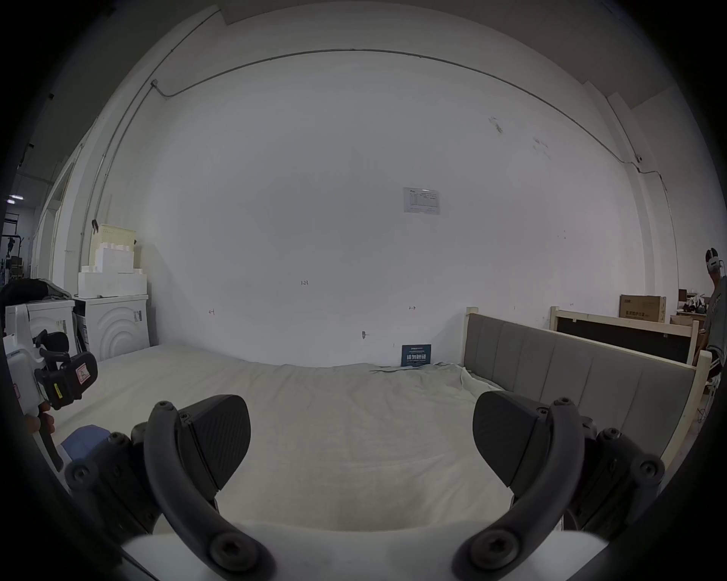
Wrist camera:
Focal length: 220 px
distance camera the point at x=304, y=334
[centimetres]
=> I'd estimate 117.2 cm.
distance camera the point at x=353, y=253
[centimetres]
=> I'd estimate 117.6 cm.
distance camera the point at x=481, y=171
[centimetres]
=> I'd estimate 118.5 cm.
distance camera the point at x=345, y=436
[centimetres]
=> I'd estimate 53.1 cm.
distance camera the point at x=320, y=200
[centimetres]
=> I'd estimate 116.3 cm.
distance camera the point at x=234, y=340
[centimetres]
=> I'd estimate 116.0 cm.
